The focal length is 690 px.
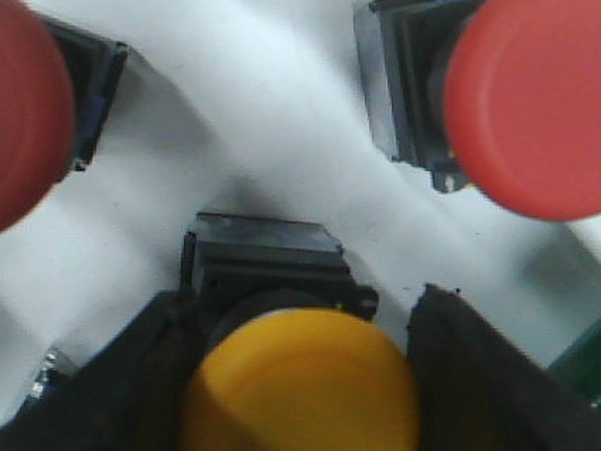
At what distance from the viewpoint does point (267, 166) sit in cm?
17.2

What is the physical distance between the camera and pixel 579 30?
0.097 meters

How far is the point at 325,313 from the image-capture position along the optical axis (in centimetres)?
10.9

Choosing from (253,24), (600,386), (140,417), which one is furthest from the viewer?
(253,24)

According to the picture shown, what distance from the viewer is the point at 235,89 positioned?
0.165m

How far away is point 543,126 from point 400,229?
8.4 centimetres

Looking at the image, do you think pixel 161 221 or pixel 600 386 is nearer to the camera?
pixel 600 386

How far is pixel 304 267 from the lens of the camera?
5.69 inches

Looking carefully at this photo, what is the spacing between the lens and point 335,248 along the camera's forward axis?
0.159m

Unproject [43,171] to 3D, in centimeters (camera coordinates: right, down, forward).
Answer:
(-3.4, -0.7, 9.2)

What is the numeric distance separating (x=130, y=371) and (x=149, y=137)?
83 mm

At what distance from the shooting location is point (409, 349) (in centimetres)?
13.0

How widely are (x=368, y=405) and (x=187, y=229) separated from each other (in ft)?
0.260

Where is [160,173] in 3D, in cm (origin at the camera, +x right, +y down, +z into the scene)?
(-3.4, -1.3, 16.8)

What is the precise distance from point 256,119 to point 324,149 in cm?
1.9

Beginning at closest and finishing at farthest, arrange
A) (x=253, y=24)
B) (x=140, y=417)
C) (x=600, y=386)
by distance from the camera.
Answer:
(x=140, y=417) < (x=600, y=386) < (x=253, y=24)

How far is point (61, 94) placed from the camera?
0.091m

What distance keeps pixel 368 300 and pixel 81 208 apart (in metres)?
0.073

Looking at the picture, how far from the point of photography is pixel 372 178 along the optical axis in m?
0.177

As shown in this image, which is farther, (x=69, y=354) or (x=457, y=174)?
(x=69, y=354)

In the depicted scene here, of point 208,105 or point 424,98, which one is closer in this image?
point 424,98

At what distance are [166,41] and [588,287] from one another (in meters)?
0.131

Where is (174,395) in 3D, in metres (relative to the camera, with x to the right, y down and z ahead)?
(-0.020, 0.027, 0.111)
